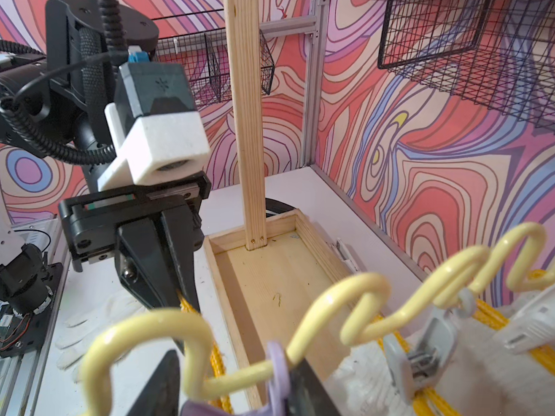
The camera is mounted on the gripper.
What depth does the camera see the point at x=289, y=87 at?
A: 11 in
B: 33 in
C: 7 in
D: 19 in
B
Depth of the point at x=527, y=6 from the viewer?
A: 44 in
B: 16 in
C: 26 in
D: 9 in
B
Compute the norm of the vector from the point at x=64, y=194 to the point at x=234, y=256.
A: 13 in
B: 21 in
B
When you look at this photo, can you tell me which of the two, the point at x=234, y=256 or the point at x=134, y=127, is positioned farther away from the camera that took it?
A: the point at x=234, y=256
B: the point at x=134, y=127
A
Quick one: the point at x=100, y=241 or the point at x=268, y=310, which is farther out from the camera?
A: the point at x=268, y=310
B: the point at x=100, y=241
A
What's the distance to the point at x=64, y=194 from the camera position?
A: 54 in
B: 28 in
B
